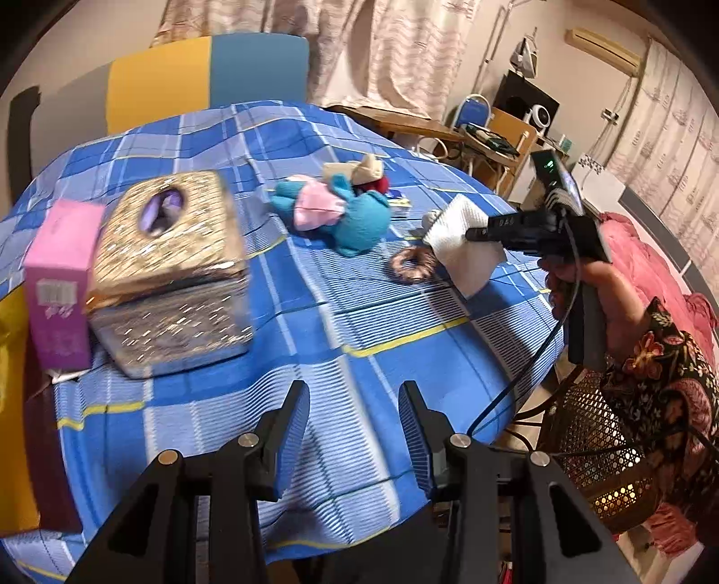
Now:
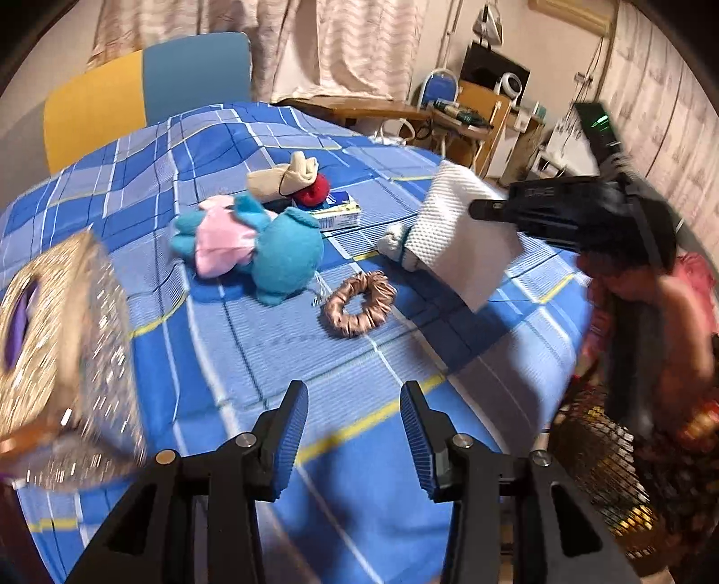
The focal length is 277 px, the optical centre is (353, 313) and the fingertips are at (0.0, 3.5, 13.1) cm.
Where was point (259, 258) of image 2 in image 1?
[347, 219]
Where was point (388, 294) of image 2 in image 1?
[433, 260]
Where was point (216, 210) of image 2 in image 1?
[315, 182]
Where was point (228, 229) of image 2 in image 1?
[324, 196]
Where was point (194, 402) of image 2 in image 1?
[297, 302]
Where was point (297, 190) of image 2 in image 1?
[365, 182]
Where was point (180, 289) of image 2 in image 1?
[278, 232]
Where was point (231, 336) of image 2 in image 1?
[318, 271]
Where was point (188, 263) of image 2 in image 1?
[282, 217]
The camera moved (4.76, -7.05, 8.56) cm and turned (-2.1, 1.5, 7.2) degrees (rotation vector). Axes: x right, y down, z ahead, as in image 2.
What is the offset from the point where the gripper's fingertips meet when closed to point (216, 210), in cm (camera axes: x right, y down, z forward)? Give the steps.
Match in image 1: (315, 182)
Lens distortion: too large to triangulate
Estimated depth: about 21.3 cm
Right of the camera: about -12.2 cm
Down from the camera: about -9.2 cm
Offset = (right, down, depth) - fingertips = (-12.2, -9.2, 21.3) - (0.0, 3.5, 13.1) = (-12.2, -12.7, 8.2) cm
Between the fingers? no
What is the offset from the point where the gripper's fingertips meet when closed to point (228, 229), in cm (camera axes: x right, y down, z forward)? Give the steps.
Match in image 1: (324, 196)
Lens distortion: too large to triangulate
Estimated depth: about 21.1 cm
Right of the camera: about -10.7 cm
Down from the camera: about -7.2 cm
Offset = (right, down, depth) - fingertips = (-10.7, -7.2, 21.1) - (0.0, 3.5, 13.1) = (-10.7, -10.7, 8.0) cm
Between the fingers? no
